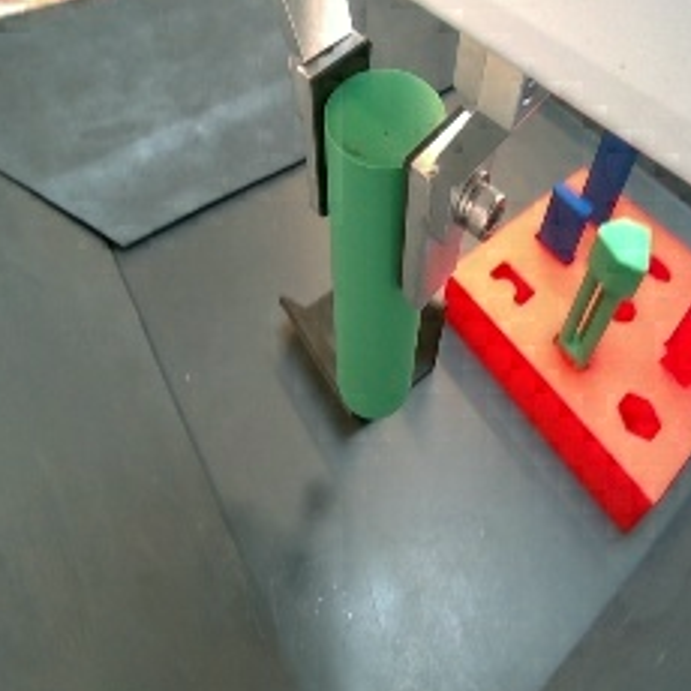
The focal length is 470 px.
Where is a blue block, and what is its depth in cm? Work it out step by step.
Location: (566, 220)
Edge pixels: (546, 216), (582, 230)
Span in the image = sqrt((582 - 546)^2 + (230 - 216)^2) = 39 px
Real span ≈ 3.7 cm
Distance from the camera = focal length * real span / span in the image = 470 * 3.7 / 39 = 44.6 cm
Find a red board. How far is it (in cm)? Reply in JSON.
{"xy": [626, 425], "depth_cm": 42.7}
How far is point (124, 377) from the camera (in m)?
0.41
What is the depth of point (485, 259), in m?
0.48
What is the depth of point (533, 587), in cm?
37.2
